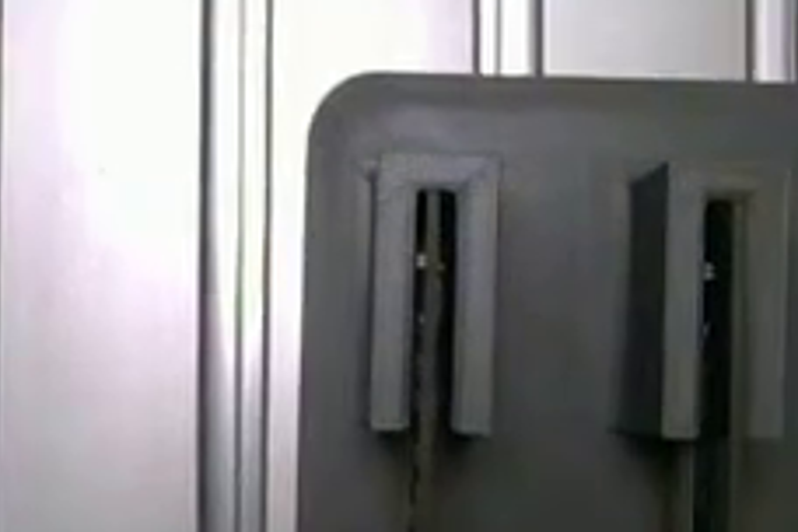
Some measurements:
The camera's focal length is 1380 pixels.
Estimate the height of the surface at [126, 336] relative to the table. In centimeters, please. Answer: 0.0
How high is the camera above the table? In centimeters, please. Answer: 20.1
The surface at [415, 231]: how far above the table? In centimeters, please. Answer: 3.1
